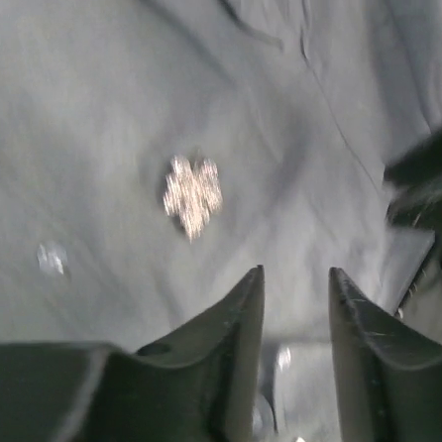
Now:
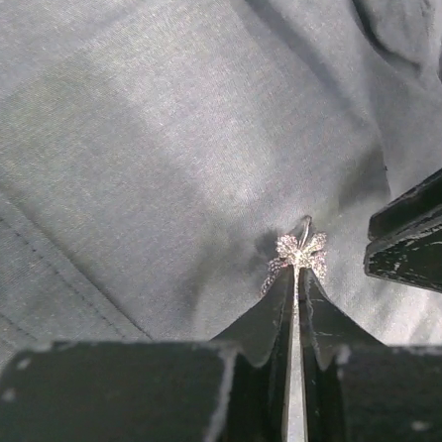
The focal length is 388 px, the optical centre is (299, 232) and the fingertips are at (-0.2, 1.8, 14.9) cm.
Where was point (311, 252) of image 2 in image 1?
[205, 178]
